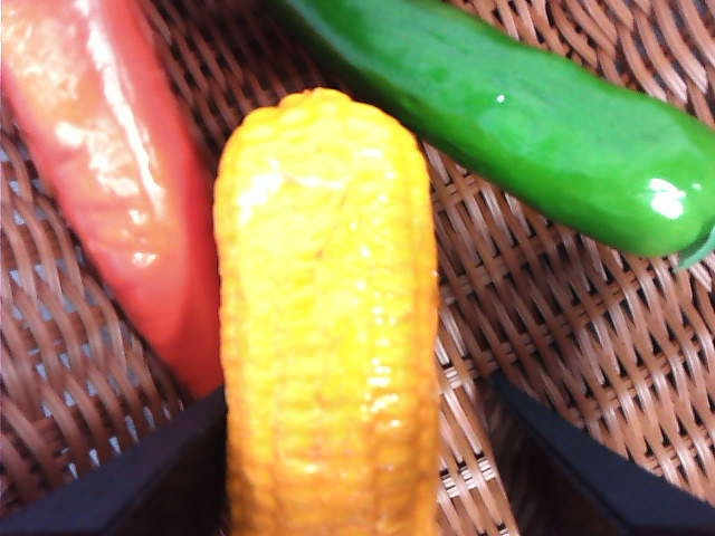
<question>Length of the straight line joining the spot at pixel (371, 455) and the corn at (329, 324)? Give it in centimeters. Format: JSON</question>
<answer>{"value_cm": 2.5}</answer>
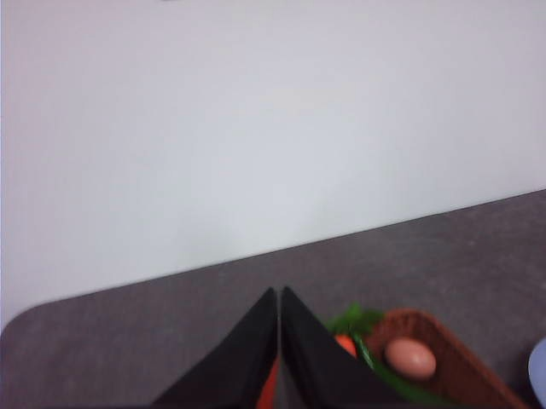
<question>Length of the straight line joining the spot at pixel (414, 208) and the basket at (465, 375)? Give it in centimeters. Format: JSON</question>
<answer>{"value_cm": 48.2}</answer>
